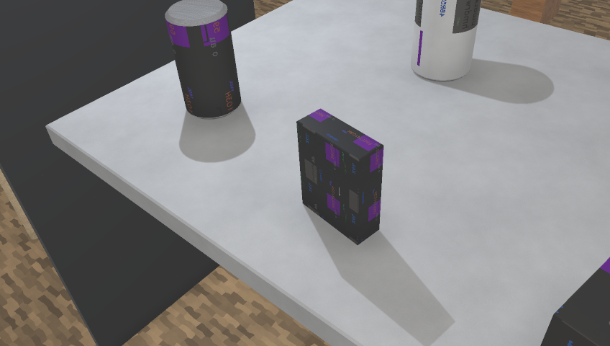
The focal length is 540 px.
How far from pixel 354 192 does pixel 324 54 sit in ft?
1.144

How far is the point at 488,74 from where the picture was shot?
2.192 feet

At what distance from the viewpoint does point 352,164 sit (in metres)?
0.413

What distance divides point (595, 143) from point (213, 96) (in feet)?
1.338

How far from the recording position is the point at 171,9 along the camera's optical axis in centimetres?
56.9

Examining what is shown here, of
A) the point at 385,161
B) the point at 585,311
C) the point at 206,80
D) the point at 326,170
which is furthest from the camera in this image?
the point at 206,80

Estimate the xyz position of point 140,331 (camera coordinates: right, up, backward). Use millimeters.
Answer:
(-403, -389, -1321)

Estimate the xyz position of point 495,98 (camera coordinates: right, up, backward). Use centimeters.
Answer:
(22.2, 8.7, -62.7)

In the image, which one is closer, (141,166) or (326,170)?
(326,170)

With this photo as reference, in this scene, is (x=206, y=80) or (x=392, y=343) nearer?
(x=392, y=343)

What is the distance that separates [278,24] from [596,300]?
61.2cm

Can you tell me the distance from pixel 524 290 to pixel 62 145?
515mm

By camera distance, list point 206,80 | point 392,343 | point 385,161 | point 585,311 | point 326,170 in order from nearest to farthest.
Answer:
point 585,311, point 392,343, point 326,170, point 385,161, point 206,80

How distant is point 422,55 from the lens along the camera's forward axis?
648 mm

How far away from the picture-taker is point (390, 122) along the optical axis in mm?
602

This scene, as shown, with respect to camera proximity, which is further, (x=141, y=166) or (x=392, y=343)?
(x=141, y=166)

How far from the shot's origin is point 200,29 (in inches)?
21.62

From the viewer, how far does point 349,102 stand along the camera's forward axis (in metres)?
0.636

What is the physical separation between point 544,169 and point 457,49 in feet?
0.599

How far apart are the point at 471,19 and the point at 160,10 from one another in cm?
61.4

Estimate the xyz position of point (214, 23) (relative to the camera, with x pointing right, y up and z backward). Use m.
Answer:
(-0.093, 0.153, -0.553)

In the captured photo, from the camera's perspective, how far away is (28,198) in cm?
94.9

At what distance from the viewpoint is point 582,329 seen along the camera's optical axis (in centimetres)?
29.9
